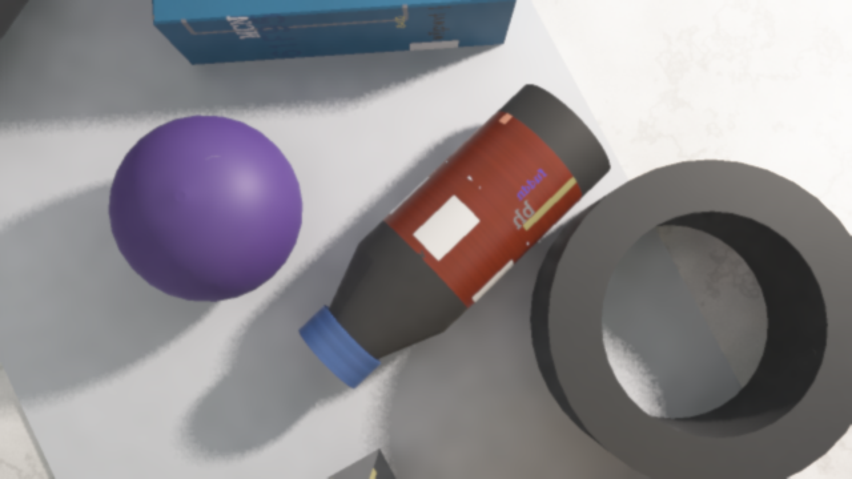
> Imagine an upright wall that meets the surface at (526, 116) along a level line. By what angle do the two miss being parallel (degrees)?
57
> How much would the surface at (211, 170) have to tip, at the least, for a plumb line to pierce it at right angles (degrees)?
23
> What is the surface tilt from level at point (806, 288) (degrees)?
90
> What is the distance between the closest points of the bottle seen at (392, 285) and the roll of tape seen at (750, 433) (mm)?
4
